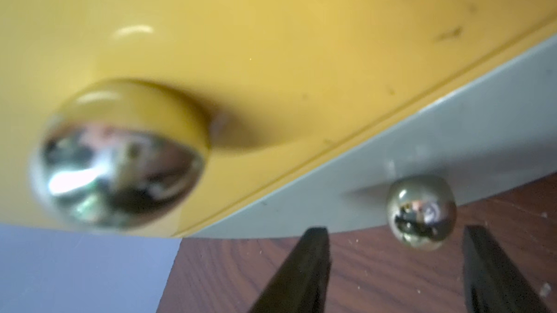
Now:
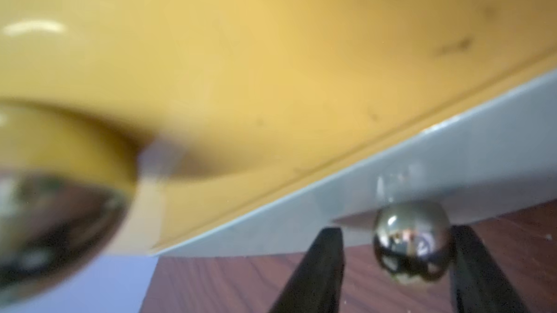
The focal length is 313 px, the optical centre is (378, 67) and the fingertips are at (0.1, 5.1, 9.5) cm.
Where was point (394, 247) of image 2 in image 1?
[405, 215]
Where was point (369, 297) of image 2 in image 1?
[380, 281]
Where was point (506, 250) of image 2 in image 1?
[506, 229]
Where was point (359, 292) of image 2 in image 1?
[372, 277]
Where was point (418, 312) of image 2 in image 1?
[427, 291]
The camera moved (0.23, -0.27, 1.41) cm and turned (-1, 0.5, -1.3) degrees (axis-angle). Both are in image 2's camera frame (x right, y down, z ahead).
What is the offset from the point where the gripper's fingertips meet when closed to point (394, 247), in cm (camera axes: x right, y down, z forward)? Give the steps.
Same point in image 1: (405, 215)
Lens distortion: small
Corrected for the turn = (405, 215) rotated by (1, -0.5, 1.3) degrees = (399, 209)
Disparity in y = 209 - 247 = -38 px
Pixels from centre = 209 - 67 = 142 px
Depth = (focal length · move down - pixels from centre · move ahead) / disparity = (313 · (-0.27) - 142 · 1.41) / (-38) = (-84.51 - 200.22) / (-38) = -284.73 / (-38) = 7.5 cm
Right of the camera ≈ 0.4 cm
Down from the camera ≈ 4.0 cm
From the fingertips = (right, down, depth) - fingertips = (0.4, 4.0, 7.5) - (0.1, 5.1, 9.5) = (0.3, -1.1, -2.0) cm
If I closed now, would that point be between the fingertips? no
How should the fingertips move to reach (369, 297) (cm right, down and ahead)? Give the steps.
Same point in image 1: (380, 281)
Lens distortion: small
Corrected for the turn = (380, 281) rotated by (1, -0.5, 1.3) degrees = (373, 273)
Disparity in y = 273 - 297 = -24 px
Pixels from centre = 273 - 67 = 206 px
Depth = (focal length · move down - pixels from centre · move ahead) / disparity = (313 · (-0.27) - 206 · 1.41) / (-24) = (-84.51 - 290.46) / (-24) = -374.97 / (-24) = 15.6 cm
Right of the camera ≈ -0.5 cm
Down from the camera ≈ 10.8 cm
From the fingertips = (right, down, depth) - fingertips = (-0.5, 10.8, 15.6) - (0.1, 5.1, 9.5) = (-0.6, 5.7, 6.1) cm
If I closed now, would that point be between the fingertips? no
